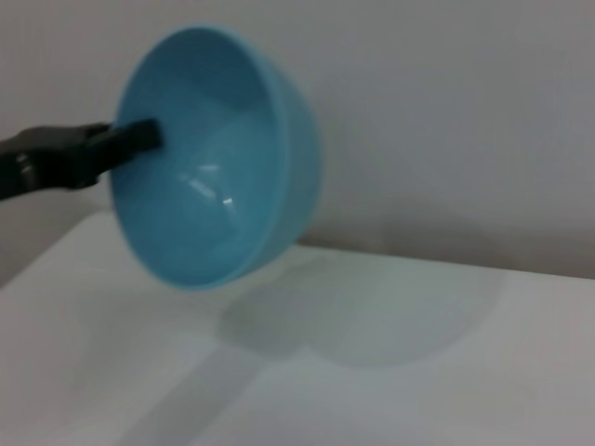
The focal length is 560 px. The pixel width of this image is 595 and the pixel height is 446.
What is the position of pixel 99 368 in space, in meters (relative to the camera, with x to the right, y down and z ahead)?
(-0.187, 0.133, 0.522)

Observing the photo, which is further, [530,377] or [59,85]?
[59,85]

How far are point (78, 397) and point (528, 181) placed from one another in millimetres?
412

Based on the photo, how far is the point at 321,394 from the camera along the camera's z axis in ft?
1.288

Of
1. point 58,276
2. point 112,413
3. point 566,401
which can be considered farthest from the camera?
point 58,276

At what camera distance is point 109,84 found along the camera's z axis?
1.883 feet

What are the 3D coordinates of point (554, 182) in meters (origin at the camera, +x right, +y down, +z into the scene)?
(0.170, -0.028, 0.385)

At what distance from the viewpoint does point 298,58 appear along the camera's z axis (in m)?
0.422

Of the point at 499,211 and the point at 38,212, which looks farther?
the point at 38,212

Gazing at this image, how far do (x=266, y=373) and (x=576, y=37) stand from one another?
304mm

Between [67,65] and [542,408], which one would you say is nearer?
[542,408]

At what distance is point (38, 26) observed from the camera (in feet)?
1.849

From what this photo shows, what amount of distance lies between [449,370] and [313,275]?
16.9 cm

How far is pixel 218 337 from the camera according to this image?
1.603 feet

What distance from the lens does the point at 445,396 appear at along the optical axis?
0.353 meters

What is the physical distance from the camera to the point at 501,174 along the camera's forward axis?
40.1 cm

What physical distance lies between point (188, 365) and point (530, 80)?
338 millimetres

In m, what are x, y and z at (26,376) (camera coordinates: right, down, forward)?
(-0.273, 0.150, 0.560)

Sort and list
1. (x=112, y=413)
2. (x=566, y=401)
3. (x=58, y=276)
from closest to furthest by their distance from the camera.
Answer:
1. (x=566, y=401)
2. (x=112, y=413)
3. (x=58, y=276)

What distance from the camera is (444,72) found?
1.200 ft

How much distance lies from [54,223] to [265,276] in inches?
19.13

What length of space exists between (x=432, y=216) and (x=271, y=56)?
0.183 meters

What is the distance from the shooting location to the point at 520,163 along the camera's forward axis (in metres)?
0.388
